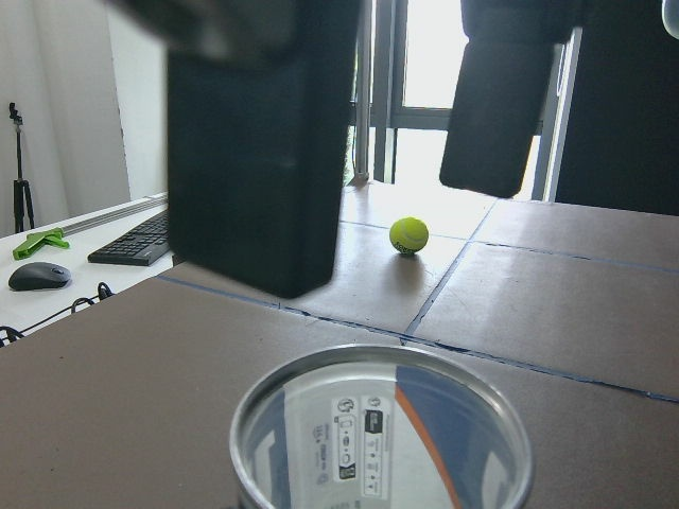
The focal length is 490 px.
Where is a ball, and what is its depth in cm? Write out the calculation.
Pixel: (408, 233)
Opposite edges: (395, 248), (421, 221)
Span in pixels = sqrt((421 - 395)**2 + (248 - 221)**2) = 37 px
Real span ~ 6.3 cm
Depth = focal length * real span / span in pixels = 490 * 6.3 / 37 = 83.4 cm
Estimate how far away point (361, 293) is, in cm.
70.8
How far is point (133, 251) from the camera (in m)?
1.092
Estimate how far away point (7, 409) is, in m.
0.453
